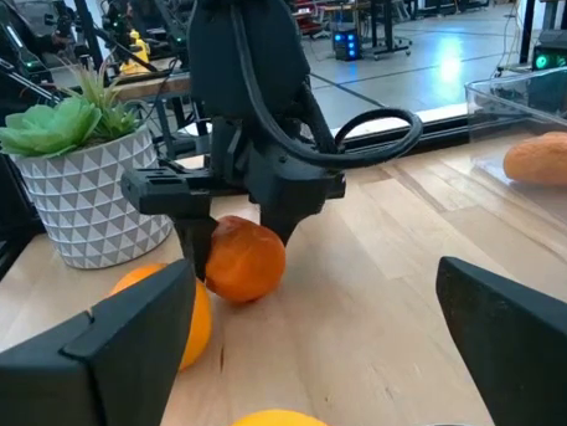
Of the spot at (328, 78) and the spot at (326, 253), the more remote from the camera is the spot at (328, 78).
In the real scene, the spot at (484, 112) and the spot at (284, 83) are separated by 12 in, point to point.
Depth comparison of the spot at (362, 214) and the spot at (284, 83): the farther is the spot at (362, 214).
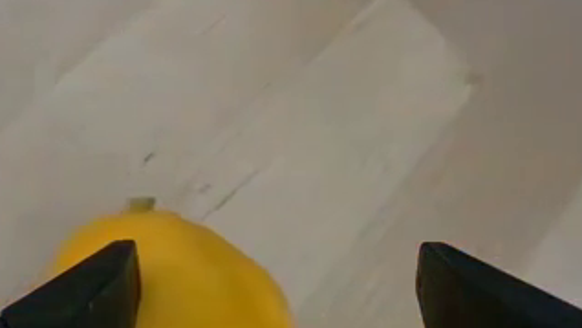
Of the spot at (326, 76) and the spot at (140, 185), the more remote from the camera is the spot at (326, 76).
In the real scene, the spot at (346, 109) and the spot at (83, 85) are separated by 4 in, point to point.
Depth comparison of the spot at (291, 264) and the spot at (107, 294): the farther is the spot at (291, 264).
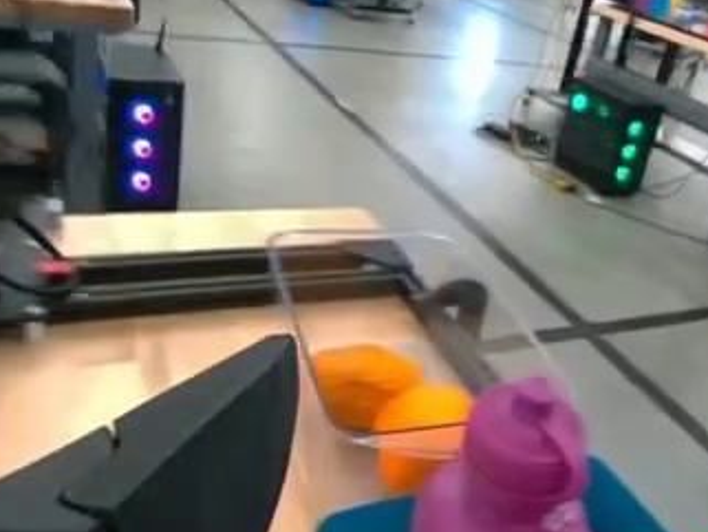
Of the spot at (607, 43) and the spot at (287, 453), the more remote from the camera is the spot at (607, 43).
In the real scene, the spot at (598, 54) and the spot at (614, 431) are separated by 103 in, point to point.
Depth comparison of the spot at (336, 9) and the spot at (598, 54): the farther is the spot at (336, 9).
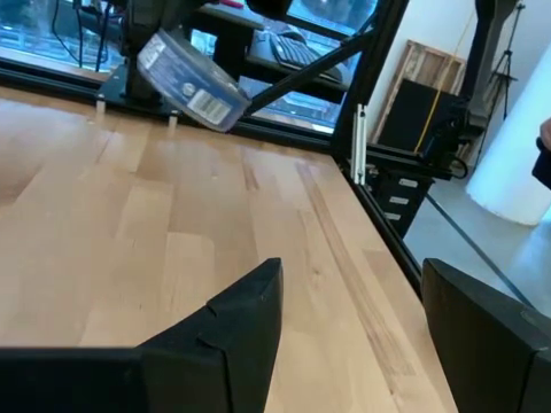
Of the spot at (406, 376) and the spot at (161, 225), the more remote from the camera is the spot at (161, 225).
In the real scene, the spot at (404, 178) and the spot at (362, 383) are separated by 21 in, point to point.
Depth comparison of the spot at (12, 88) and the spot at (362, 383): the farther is the spot at (12, 88).
